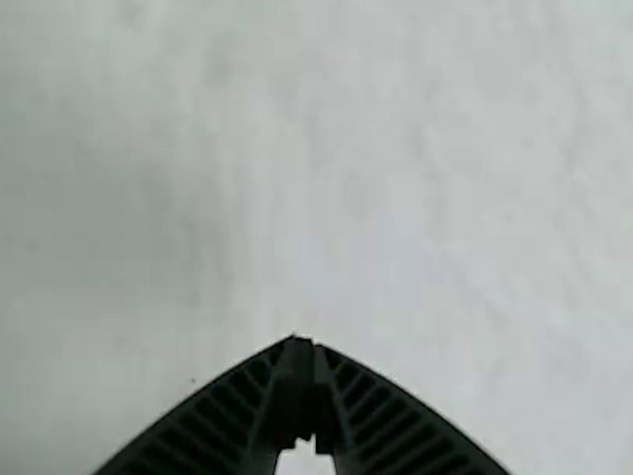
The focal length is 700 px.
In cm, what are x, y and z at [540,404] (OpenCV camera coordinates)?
(5.4, 4.0, 16.4)

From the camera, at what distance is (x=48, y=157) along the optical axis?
0.572 ft

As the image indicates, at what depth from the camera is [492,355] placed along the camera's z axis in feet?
0.540

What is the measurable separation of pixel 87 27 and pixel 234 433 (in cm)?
11.0

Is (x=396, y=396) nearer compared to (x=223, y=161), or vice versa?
(x=396, y=396)

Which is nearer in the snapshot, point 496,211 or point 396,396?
point 396,396

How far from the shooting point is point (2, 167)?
17.6 centimetres

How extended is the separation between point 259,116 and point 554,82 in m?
0.068

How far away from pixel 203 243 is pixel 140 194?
0.019 m

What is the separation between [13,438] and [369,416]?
0.119 meters

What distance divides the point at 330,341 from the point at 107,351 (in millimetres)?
57

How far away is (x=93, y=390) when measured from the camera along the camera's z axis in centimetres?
18.0

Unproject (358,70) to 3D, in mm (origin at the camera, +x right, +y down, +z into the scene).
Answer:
(10, -38, 162)

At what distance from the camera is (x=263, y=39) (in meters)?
0.164

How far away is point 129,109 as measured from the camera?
0.559 feet

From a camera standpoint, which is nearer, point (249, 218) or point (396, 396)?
point (396, 396)

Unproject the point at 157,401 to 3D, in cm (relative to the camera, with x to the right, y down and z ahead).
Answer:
(-4.0, 4.2, 17.8)

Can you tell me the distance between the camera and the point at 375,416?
0.107 metres

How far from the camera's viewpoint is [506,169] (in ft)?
0.524

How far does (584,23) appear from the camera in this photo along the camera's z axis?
15.4cm

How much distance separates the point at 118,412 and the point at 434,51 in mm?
118
